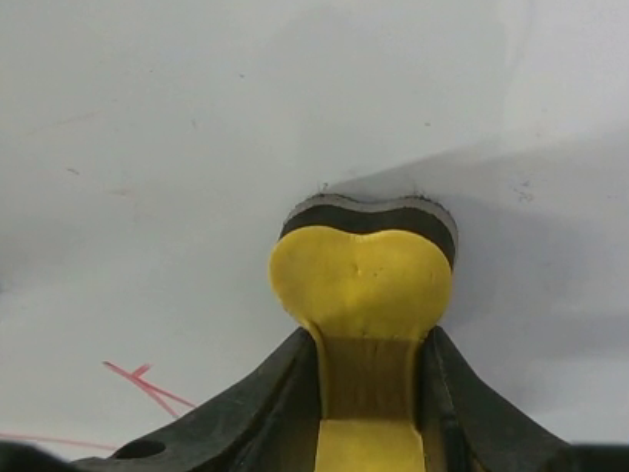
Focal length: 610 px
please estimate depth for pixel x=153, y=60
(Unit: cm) Approx. 12.4 cm.
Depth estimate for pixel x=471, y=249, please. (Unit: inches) Approx. 5.0 in.
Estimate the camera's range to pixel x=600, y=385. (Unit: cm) Approx. 13.7 cm.
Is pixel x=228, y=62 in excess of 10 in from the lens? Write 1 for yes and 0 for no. 0
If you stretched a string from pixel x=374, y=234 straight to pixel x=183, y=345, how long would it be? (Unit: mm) Approx. 69 mm.
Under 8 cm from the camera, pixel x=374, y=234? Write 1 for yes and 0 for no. 0
